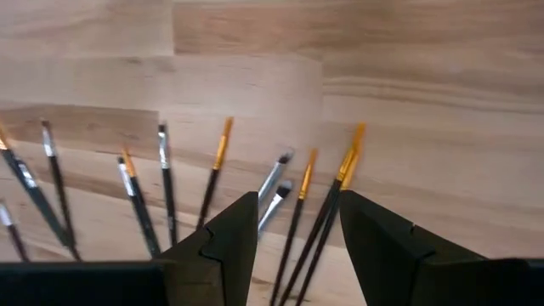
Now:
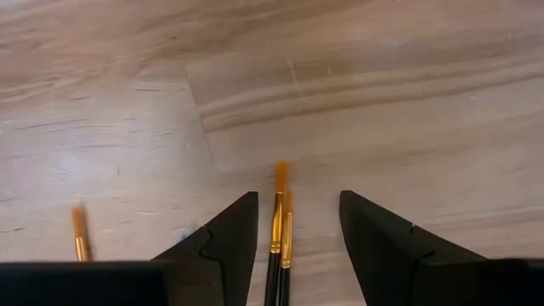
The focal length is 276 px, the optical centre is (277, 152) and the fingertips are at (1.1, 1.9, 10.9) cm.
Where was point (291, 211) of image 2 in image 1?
[358, 155]
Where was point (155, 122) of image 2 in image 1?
[295, 81]
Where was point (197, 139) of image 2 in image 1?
[316, 97]
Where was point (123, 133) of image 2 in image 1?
[274, 82]
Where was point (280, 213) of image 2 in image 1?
[351, 154]
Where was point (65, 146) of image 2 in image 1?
[238, 81]
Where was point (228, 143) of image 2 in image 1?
[334, 104]
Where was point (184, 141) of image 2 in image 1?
[307, 96]
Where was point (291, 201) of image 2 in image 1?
[360, 148]
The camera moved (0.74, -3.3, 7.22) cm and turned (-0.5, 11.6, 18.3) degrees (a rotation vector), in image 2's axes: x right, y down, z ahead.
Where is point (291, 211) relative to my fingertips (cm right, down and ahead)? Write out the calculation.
Same point in image 1: (358, 155)
Lens distortion: small
Without the rotation = (358, 155) rotated by (0.5, -11.6, -18.3) degrees = (298, 137)
Disparity in y = 137 − 211 = -74 px
Pixels from centre = 137 − 152 = -15 px
Depth = (focal length × move down − pixels from centre × move ahead) / disparity = (276 × (-3.3) − (-15) × 7.22) / (-74) = (-910.8 − (-108.3)) / (-74) = -802.5 / (-74) = 10.8 cm
Right of the camera = (x − centre x) × depth / focal length = (291 − 277) × 10.8 / 276 = 0.5 cm
Down from the camera = (y − centre y) × depth / focal length = (211 − 152) × 10.8 / 276 = 2.3 cm
From the fingertips = (right, down, depth) − fingertips = (0.5, 2.3, 10.8) − (1.1, 1.9, 10.9) = (-0.6, 0.4, -0.1) cm
Between the fingers? yes
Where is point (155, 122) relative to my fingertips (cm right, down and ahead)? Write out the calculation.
Same point in image 1: (295, 81)
Lens distortion: small
Without the rotation = (295, 81) rotated by (0.5, -11.6, -18.3) degrees = (216, 84)
Disparity in x = 216 − 155 = 61 px
Pixels from centre = 216 − 277 = -61 px
Depth = (focal length × move right − pixels from centre × move ahead) / disparity = (276 × 0.74 − (-61) × 7.22) / 61 = (204.24 − (-440.42)) / 61 = 644.66 / 61 = 10.6 cm
Right of the camera = (x − centre x) × depth / focal length = (155 − 277) × 10.6 / 276 = -4.7 cm
Down from the camera = (y − centre y) × depth / focal length = (122 − 152) × 10.6 / 276 = -1.2 cm
From the fingertips = (right, down, depth) − fingertips = (-4.7, -1.2, 10.6) − (1.1, 1.9, 10.9) = (-5.8, -3.1, -0.3) cm
Between the fingers? no
